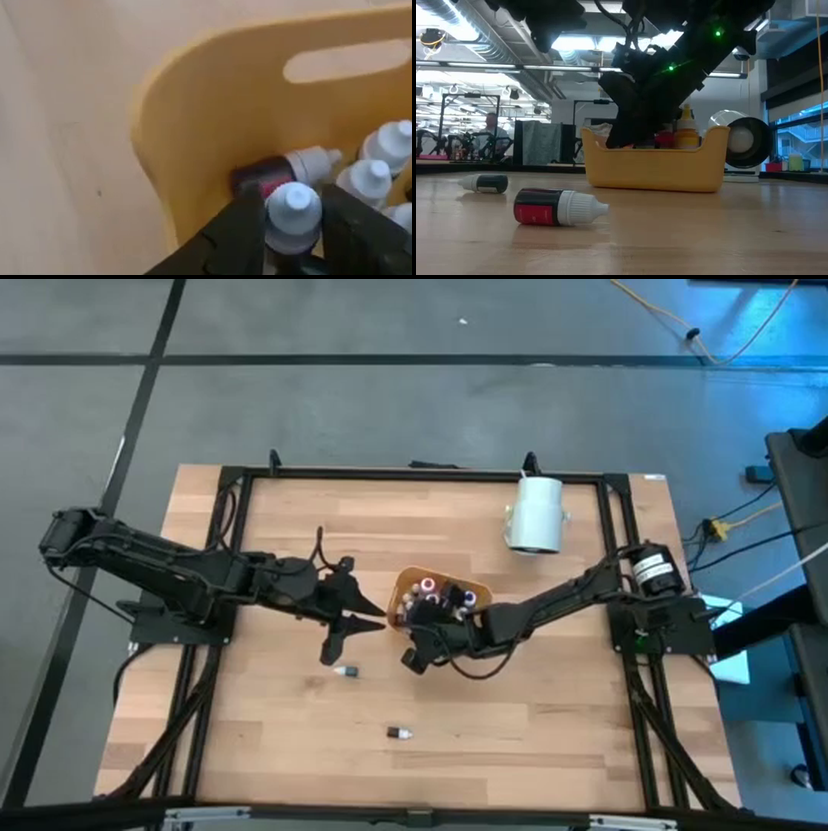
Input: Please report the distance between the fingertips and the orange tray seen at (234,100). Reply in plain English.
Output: Looks like 41 millimetres.
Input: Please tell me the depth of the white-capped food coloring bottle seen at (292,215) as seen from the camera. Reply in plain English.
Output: Roughly 98 millimetres from the viewpoint.
